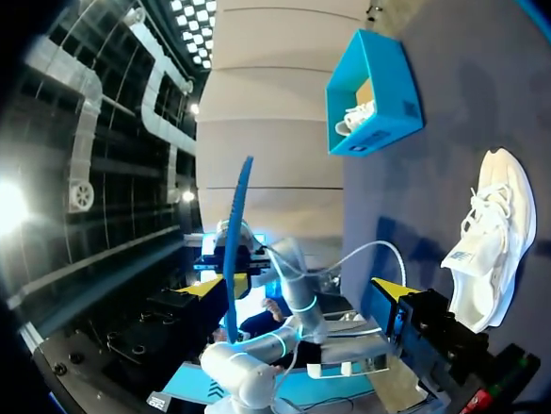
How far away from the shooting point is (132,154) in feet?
12.648

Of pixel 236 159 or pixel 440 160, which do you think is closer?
pixel 440 160

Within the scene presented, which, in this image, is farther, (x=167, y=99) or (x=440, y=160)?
(x=167, y=99)

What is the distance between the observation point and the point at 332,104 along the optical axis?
0.693 meters

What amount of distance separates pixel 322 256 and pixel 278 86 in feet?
6.358

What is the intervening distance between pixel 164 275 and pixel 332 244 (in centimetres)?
563.1

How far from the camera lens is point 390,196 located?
0.522 metres

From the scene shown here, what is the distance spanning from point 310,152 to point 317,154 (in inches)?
3.00

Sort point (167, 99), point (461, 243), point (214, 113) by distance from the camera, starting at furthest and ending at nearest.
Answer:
point (167, 99), point (214, 113), point (461, 243)

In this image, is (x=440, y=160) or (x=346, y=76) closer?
(x=440, y=160)

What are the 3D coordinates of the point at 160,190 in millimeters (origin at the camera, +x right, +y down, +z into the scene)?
(-3524, -488, 5314)

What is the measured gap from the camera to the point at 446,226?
293 mm

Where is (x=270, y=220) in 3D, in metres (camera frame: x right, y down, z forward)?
(-0.049, 0.135, 2.037)

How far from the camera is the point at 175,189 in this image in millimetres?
6034

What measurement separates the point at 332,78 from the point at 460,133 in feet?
1.721

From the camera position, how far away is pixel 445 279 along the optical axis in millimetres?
278

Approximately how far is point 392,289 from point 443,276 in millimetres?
370

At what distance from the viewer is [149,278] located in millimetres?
4624

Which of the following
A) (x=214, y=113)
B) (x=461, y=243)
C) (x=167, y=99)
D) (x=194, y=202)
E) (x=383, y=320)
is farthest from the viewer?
(x=194, y=202)

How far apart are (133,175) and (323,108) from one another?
15.313 ft

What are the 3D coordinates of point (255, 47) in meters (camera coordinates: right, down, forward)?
(-0.277, -1.727, 1.643)

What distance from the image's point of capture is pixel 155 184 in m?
5.039

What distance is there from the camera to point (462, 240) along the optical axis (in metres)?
0.159
